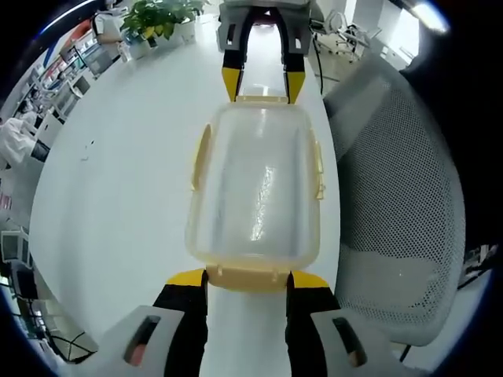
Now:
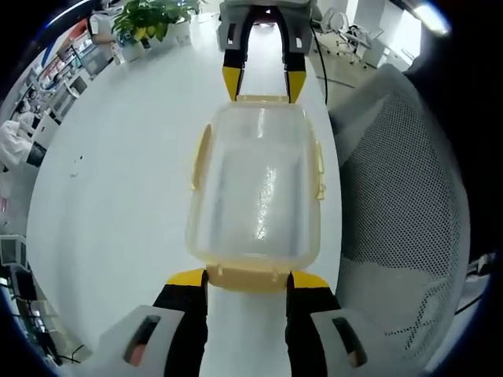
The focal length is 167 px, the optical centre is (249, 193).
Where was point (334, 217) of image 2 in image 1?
[333, 206]
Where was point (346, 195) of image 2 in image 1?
[344, 188]
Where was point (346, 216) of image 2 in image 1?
[344, 208]
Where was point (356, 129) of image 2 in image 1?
[353, 126]
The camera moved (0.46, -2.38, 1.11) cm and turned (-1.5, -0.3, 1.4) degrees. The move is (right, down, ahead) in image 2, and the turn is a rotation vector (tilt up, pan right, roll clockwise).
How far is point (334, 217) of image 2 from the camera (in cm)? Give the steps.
In image 1: (333, 206)
Lens distortion: too large to triangulate
Depth: about 21.3 cm
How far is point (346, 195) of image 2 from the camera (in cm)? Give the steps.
In image 1: (344, 188)
Lens distortion: too large to triangulate
Depth: about 25.4 cm
